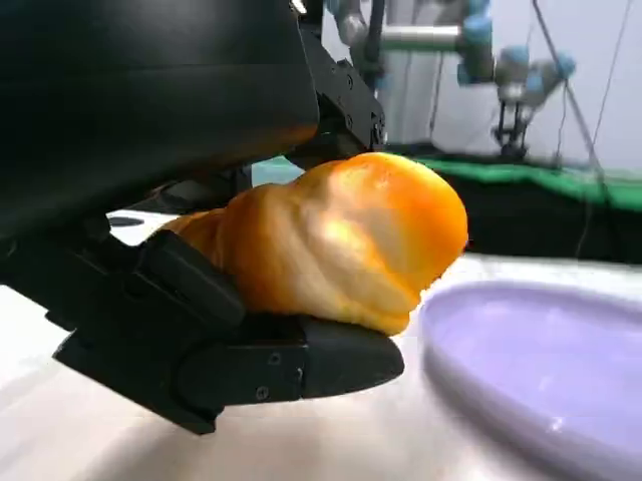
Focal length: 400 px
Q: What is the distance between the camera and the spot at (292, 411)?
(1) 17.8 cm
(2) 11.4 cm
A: (1) 17.8 cm
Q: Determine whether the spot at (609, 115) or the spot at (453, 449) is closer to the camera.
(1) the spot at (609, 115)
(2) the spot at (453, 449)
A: (2) the spot at (453, 449)
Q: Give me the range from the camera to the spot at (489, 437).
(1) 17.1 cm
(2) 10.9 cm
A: (1) 17.1 cm
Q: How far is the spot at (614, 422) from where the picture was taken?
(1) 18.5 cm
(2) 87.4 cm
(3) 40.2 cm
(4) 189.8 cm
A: (1) 18.5 cm
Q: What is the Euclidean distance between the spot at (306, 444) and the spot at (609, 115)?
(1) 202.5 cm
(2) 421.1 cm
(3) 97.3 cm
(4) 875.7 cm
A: (1) 202.5 cm
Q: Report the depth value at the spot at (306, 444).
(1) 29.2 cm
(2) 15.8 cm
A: (2) 15.8 cm
